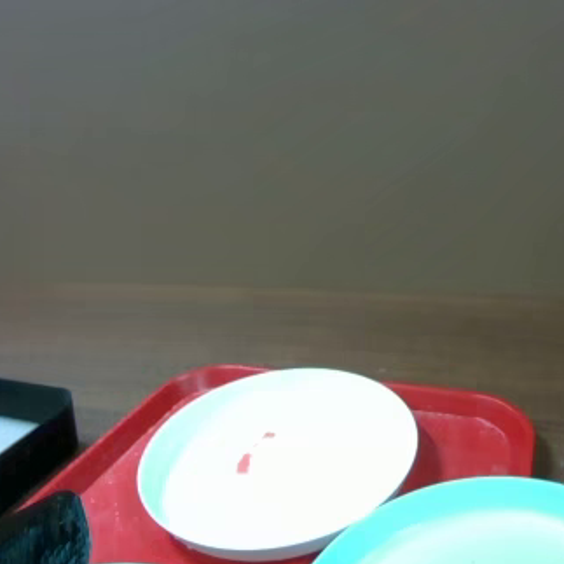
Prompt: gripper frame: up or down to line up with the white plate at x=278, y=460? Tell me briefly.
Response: Move the gripper down.

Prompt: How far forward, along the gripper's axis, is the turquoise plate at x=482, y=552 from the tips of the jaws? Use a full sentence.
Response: The axial distance from the jaws to the turquoise plate at x=482, y=552 is 15.0 cm.

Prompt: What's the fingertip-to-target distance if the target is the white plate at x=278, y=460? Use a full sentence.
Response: The white plate at x=278, y=460 lies roughly 31.0 cm from the fingertips.

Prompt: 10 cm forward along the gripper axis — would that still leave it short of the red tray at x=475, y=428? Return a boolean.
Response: true

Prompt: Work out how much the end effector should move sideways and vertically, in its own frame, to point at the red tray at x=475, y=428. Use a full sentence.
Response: It's 8.2 cm to the right and 17.5 cm down in the gripper's frame.

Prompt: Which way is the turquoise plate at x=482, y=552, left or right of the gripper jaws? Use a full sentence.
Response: Compared with the jaws, the turquoise plate at x=482, y=552 is off to the right.

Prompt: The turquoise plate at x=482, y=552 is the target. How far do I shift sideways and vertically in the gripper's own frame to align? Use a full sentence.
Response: Move the gripper 6.5 cm to the right and 17.1 cm down.

